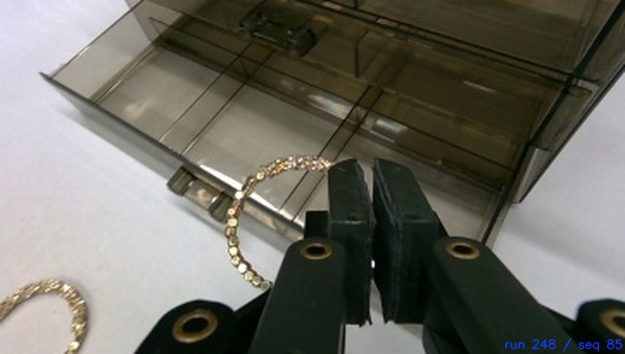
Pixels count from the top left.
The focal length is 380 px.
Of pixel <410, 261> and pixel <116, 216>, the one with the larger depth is pixel <116, 216>.
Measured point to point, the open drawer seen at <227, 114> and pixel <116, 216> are 2.9 inches apart.
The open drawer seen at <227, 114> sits 8.1 inches from the camera.
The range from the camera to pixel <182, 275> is 6.4 inches.
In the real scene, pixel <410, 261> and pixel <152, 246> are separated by 5.3 inches, point to point.
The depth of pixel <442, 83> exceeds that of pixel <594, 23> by 1.7 inches.
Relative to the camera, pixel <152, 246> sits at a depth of 6.8 inches.
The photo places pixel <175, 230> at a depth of 6.9 inches.
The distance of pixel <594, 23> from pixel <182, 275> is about 6.6 inches.
